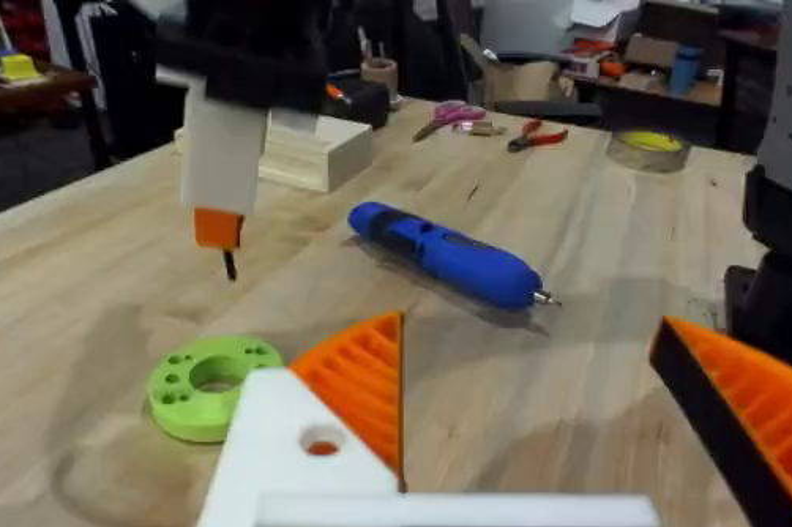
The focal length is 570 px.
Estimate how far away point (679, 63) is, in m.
1.993
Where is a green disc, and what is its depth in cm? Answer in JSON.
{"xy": [196, 381], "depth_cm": 38.8}
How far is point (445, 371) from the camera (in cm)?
42.3
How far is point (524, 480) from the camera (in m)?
0.345
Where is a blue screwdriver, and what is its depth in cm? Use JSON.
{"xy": [477, 267], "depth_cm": 47.8}
